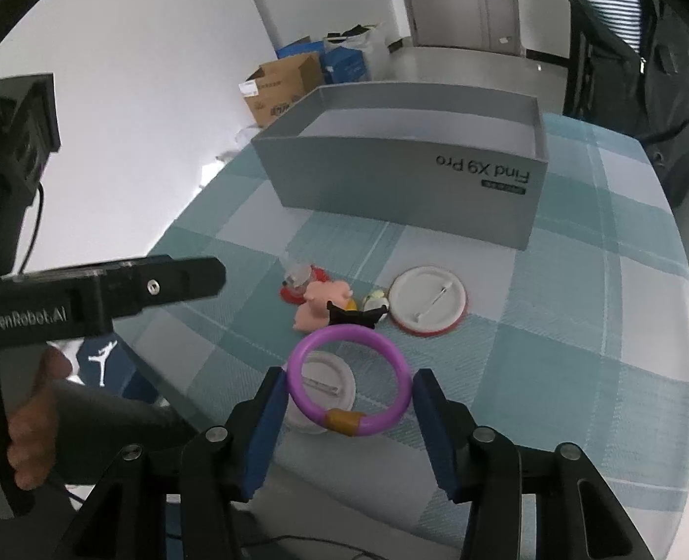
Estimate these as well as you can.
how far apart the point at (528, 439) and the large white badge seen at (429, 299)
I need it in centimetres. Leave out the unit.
8.6
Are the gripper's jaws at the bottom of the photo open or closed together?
Open, with a gap between them
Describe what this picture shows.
A gripper with a purple ring between its jaws is over a table with a teal and white checked cloth, where small toys, round white pin badges and an open grey box sit.
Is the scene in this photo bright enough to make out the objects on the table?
Yes, the lighting is bright enough to see the objects on the table.
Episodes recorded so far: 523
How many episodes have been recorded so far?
So far, 523 episodes have been recorded.
